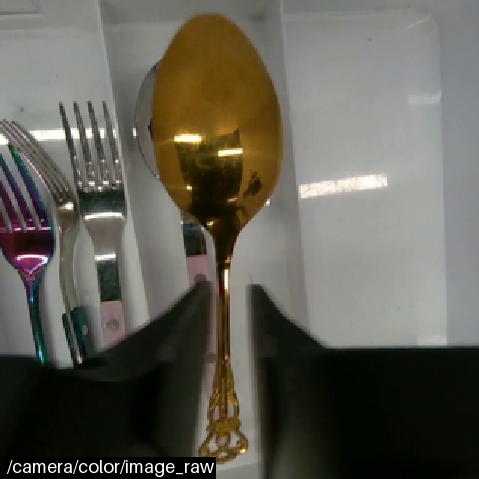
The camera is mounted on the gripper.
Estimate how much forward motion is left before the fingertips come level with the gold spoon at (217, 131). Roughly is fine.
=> roughly 3 centimeters
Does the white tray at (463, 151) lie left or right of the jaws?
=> right
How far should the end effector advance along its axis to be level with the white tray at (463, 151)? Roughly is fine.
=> roughly 11 centimeters
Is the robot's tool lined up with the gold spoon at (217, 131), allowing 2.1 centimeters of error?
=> no
